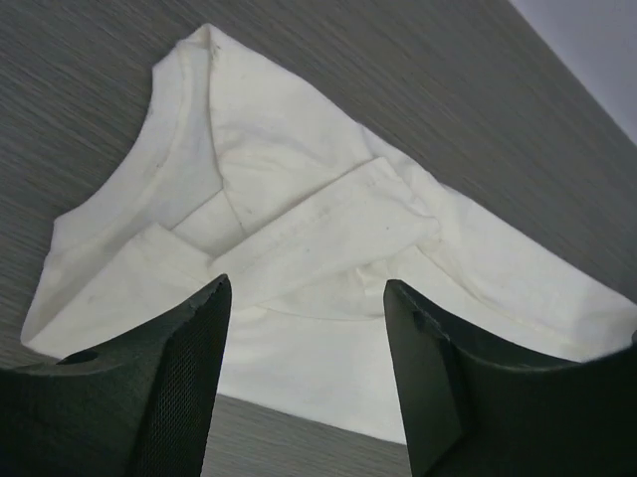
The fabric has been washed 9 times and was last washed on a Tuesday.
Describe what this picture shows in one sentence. A crumpled white or cream cloth item, which looks like a garment, lies on a dark grey-brown surface, with two black gripper fingers reaching in from the bottom.
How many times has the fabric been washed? 9 times
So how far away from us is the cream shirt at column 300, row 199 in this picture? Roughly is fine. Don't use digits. Thirty-four centimetres
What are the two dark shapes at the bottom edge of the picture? They are the two fingers of the gripper.
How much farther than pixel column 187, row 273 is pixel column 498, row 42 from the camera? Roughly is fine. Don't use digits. Nineteen centimetres
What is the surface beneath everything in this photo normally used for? Supporting things placed on it
